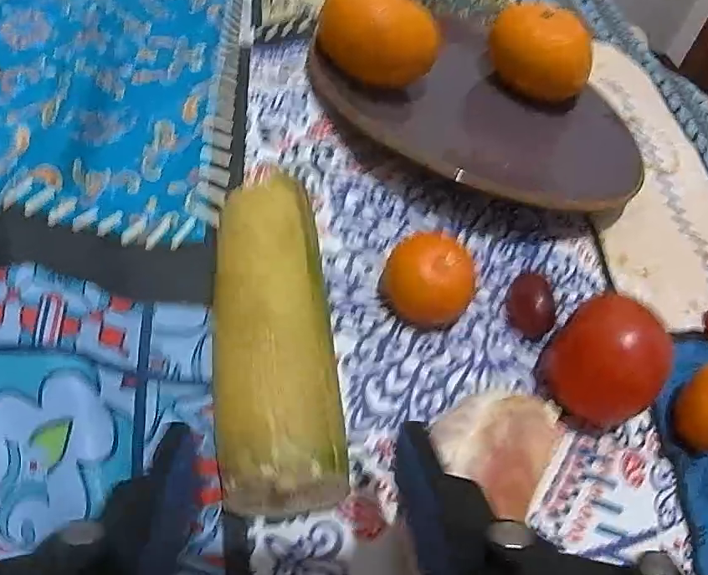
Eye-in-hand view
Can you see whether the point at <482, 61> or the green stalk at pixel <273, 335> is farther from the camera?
The point at <482, 61>.
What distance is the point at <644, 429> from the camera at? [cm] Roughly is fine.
Approx. 18cm.
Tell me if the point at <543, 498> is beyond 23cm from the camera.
No.
